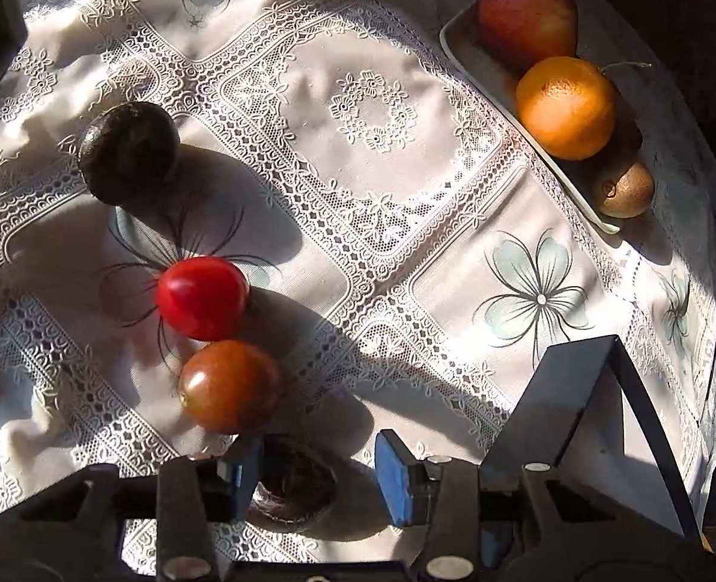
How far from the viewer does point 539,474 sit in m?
0.08

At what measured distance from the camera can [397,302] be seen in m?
0.21

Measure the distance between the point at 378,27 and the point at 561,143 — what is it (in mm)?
124

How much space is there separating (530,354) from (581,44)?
0.37m

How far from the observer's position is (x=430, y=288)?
21.1 centimetres

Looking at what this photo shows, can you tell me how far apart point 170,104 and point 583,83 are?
0.22 m

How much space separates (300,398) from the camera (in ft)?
0.59

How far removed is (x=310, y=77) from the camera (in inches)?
7.87

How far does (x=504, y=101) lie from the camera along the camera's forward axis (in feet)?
0.85

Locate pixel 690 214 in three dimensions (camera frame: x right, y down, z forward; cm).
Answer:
(33.8, -8.5, 35.9)

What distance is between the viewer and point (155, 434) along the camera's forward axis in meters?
0.14

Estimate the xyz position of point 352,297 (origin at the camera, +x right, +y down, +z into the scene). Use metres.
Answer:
(-0.002, 0.003, 0.198)

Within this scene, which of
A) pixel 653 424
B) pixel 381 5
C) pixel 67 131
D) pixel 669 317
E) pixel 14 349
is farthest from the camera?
pixel 669 317

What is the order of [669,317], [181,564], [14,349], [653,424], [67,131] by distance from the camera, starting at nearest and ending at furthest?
[181,564] < [14,349] < [67,131] < [653,424] < [669,317]

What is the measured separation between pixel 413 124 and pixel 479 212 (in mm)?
55

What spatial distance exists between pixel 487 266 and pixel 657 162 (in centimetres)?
32.0

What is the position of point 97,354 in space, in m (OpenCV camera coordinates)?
(-0.095, 0.022, 0.143)

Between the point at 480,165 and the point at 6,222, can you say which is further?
the point at 480,165

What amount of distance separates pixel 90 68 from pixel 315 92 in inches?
4.28

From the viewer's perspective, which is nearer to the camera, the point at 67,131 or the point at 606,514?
the point at 606,514

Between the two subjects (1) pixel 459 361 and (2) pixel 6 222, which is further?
(1) pixel 459 361

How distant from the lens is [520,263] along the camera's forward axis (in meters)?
0.22

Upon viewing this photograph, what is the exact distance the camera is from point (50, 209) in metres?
0.14
